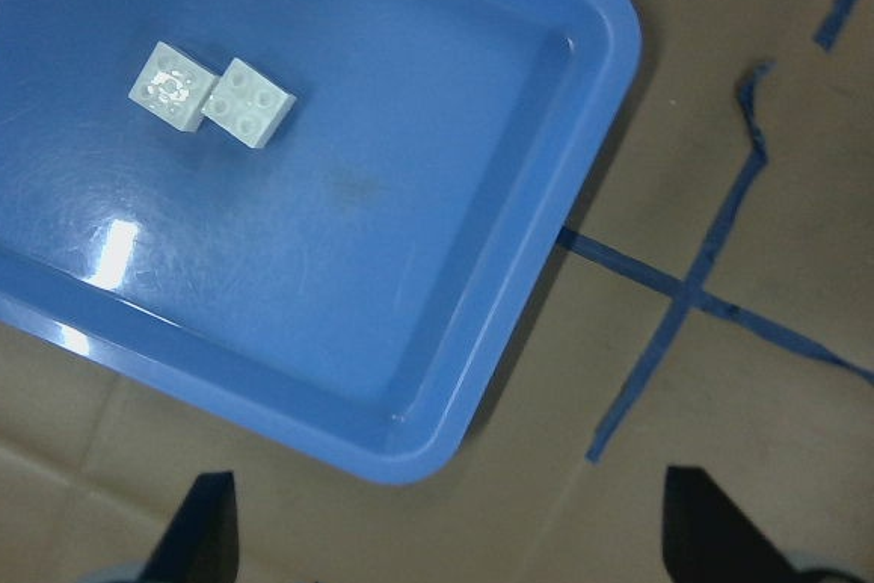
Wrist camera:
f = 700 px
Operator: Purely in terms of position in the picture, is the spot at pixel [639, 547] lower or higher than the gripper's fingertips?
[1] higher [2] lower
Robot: [2] lower
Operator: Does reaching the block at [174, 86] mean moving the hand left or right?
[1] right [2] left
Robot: [2] left
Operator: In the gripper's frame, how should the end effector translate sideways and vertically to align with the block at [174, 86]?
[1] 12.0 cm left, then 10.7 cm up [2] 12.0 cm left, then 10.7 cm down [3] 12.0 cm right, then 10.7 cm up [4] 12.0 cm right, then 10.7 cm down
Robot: [1] 12.0 cm left, then 10.7 cm up
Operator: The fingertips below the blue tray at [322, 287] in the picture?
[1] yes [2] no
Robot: [1] yes
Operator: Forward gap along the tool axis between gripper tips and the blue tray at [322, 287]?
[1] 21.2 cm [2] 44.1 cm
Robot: [1] 21.2 cm
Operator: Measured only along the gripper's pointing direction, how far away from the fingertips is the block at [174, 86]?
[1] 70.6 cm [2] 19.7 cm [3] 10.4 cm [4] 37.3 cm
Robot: [2] 19.7 cm
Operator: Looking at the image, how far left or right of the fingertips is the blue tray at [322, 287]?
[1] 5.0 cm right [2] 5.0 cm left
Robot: [2] 5.0 cm left
